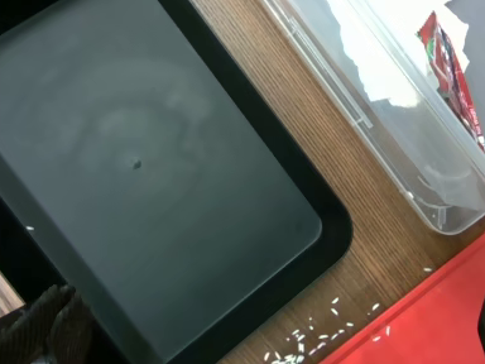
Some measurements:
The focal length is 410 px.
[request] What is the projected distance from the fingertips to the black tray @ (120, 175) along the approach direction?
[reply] about 18.2 cm
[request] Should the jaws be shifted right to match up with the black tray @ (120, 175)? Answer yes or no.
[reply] no
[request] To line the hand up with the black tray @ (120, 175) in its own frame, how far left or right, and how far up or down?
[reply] 11.5 cm to the left; 6.2 cm down
